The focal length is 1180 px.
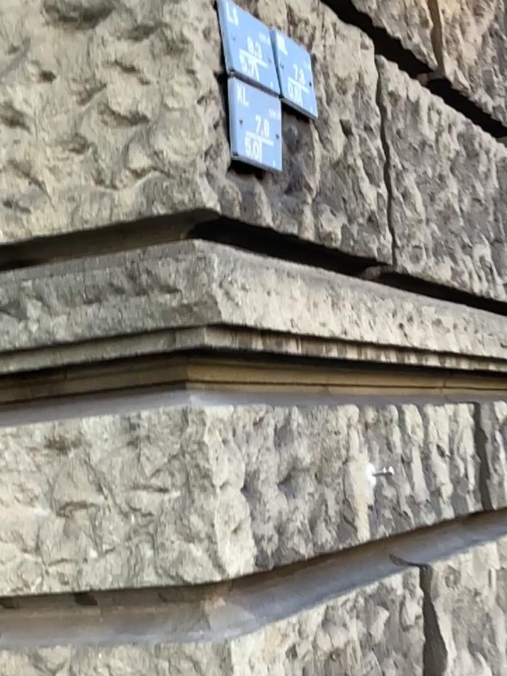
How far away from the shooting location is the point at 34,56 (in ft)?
5.77

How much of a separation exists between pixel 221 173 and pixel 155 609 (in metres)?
0.64

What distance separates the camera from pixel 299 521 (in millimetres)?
1805

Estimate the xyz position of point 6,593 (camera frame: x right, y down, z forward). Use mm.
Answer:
(-350, 363, 1724)

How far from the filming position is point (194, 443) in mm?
1603

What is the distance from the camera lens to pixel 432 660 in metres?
2.19

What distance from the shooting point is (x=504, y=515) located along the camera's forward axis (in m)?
2.80

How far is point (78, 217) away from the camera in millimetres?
1710

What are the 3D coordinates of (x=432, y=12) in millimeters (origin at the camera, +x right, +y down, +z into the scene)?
(429, -784, 2787)

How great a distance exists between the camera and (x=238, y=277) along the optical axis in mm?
1746

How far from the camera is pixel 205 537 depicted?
1584 millimetres

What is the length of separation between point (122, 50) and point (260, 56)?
24 cm

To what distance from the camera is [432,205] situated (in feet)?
8.28

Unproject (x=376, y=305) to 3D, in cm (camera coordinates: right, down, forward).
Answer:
(22, -6, 212)
